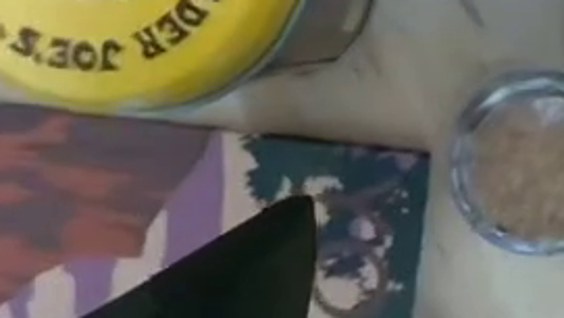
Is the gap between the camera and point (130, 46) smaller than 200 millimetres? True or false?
true
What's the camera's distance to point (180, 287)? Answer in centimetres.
7.8 centimetres
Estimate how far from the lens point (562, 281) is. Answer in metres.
0.184 metres
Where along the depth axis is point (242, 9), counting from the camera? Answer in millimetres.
83 millimetres
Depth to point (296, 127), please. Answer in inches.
7.7 inches
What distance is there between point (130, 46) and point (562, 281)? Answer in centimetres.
14.7 centimetres
